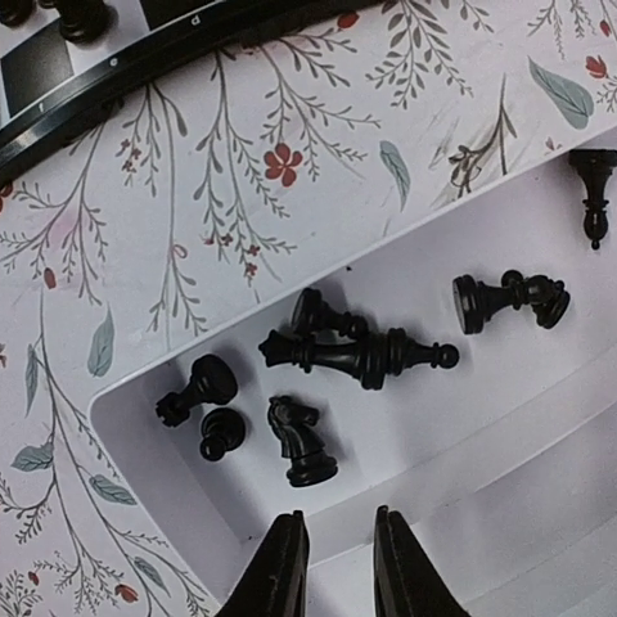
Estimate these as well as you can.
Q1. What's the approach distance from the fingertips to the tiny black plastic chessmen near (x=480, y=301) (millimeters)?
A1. 59 millimeters or so.

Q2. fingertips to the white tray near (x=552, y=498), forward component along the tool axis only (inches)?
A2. Around 1.7 inches forward.

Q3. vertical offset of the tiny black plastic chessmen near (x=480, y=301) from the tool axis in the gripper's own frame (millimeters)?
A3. It's 31 millimeters up in the gripper's frame.

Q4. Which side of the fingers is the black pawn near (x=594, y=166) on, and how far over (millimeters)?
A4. Maybe 91 millimeters right.

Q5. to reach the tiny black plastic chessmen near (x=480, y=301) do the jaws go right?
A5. yep

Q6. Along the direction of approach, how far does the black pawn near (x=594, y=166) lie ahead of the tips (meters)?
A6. 0.076 meters ahead.

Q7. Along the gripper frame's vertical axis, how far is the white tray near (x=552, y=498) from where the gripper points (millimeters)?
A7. Go 50 millimeters down.

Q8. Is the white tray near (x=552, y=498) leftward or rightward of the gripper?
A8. Right for the white tray near (x=552, y=498).

